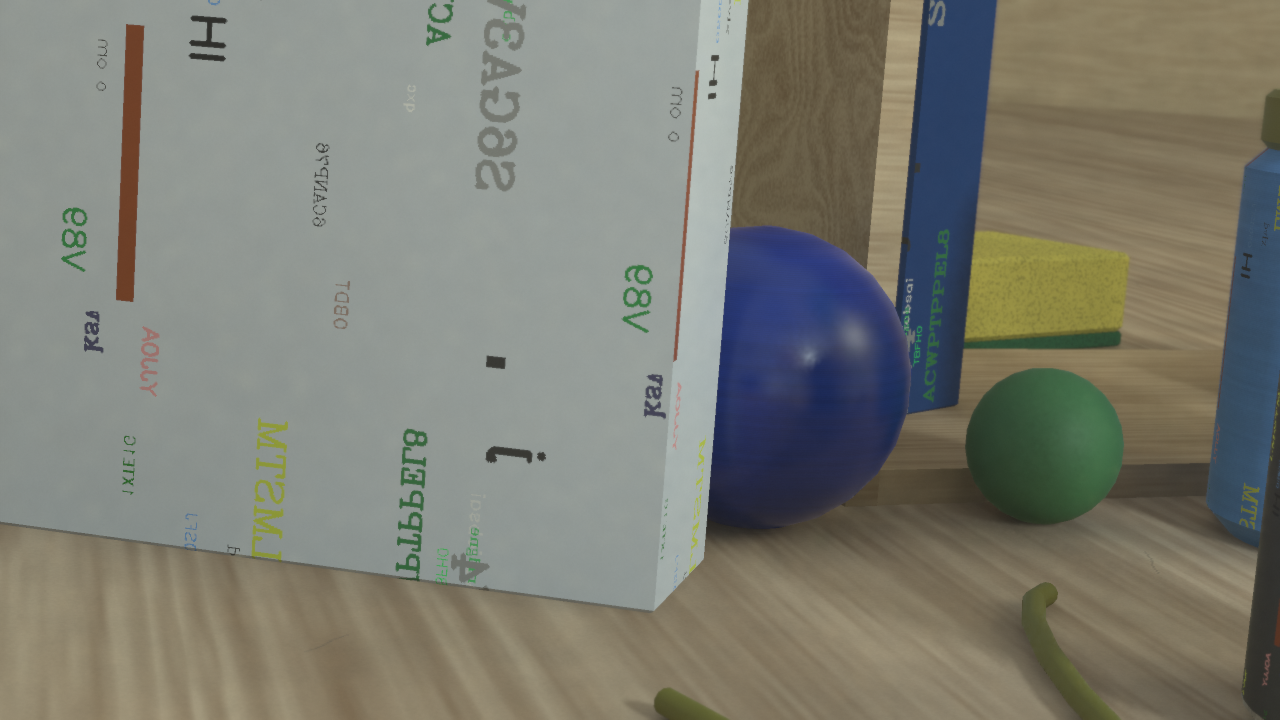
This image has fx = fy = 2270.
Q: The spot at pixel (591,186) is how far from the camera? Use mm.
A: 459
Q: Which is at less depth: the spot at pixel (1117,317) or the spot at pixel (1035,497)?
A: spot at pixel (1035,497)
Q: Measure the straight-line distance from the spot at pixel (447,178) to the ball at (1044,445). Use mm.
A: 178
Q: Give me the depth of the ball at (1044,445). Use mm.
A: 560
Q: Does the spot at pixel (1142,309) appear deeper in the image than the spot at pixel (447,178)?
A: Yes.
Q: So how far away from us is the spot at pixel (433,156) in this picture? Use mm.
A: 466
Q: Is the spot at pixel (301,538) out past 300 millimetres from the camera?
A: Yes.
